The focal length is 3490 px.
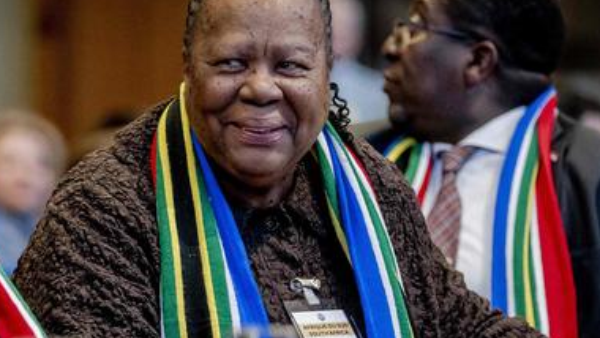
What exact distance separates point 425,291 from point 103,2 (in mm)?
11167

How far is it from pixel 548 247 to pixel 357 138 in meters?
1.18

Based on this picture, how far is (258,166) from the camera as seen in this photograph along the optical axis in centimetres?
679

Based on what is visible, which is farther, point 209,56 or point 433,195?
point 433,195

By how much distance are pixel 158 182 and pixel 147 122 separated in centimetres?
26

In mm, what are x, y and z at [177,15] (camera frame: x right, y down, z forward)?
(-630, -792, 17950)

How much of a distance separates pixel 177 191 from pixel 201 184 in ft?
0.28

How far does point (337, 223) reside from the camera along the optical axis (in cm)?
709

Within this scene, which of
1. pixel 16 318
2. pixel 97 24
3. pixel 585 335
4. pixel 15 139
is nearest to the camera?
pixel 16 318

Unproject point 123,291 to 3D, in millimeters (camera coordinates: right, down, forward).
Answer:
(-319, 222, 6321)

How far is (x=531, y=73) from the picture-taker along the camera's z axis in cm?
945

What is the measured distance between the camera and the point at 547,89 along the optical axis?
372 inches

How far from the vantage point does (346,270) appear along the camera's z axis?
701cm

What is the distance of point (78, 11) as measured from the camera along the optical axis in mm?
18305

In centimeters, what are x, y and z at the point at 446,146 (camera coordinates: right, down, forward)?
(38, -6, 912)

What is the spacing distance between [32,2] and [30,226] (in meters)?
4.93

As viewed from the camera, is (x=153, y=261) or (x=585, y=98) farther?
(x=585, y=98)

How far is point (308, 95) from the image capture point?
270 inches

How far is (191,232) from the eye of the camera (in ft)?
21.8

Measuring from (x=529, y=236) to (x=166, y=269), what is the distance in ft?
7.56

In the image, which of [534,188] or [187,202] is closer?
[187,202]

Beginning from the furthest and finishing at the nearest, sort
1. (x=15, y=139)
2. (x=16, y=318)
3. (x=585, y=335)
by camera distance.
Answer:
(x=15, y=139), (x=585, y=335), (x=16, y=318)

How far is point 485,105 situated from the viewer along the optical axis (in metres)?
9.27
